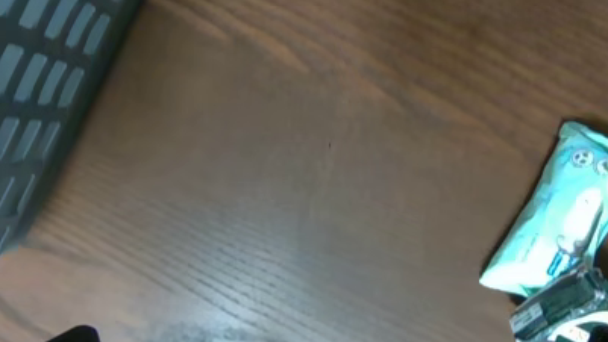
In this photo, does the surface at (537, 195) lie less than 0.6 m from the point the shot was taken from? Yes
How far is the surface at (369, 247) from the surface at (470, 87)? In meters, please. Around 0.133 m
Judging by depth only, is the surface at (572, 276) nearer to the viewer than the surface at (369, 247)? Yes
Find the real distance, not the image one, between the surface at (537, 195) and the surface at (381, 127). In meters, please. Around 0.115 m
